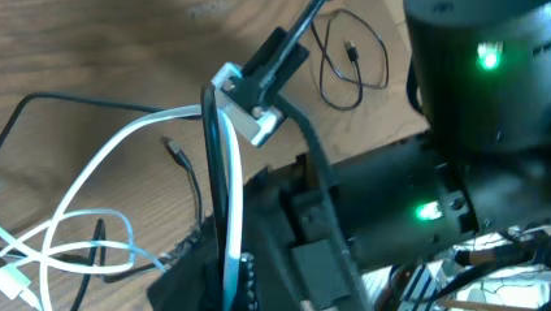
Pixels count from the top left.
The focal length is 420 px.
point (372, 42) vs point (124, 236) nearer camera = point (124, 236)
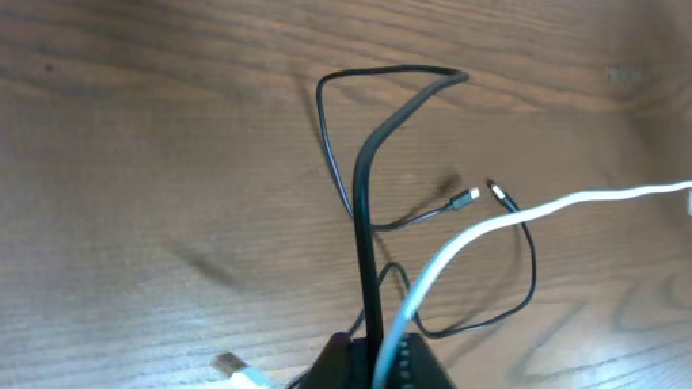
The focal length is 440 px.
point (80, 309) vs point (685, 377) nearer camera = point (80, 309)
